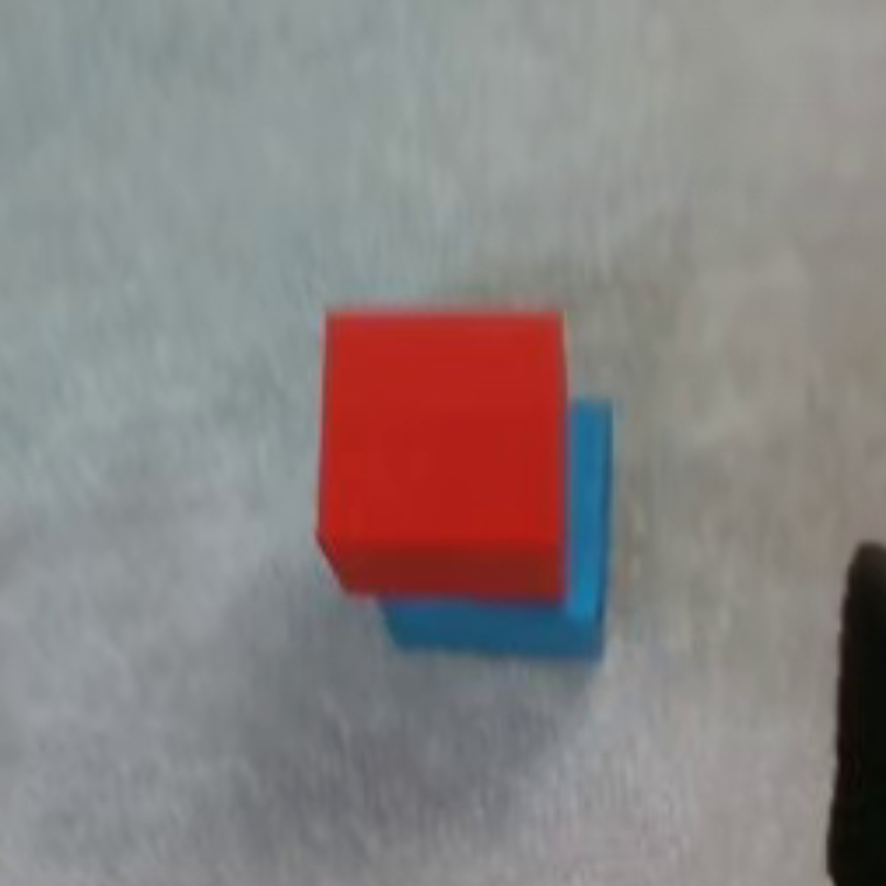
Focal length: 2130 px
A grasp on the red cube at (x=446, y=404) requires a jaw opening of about 38 millimeters.
